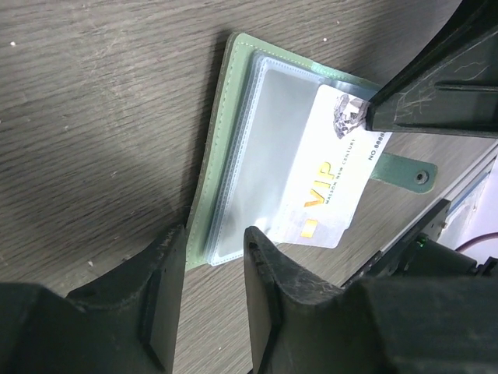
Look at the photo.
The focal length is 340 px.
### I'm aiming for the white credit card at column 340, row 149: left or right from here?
Right

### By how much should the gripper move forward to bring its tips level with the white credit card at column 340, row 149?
0.05 m

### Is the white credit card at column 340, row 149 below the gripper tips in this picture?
No

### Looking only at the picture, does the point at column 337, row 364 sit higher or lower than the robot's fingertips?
Lower

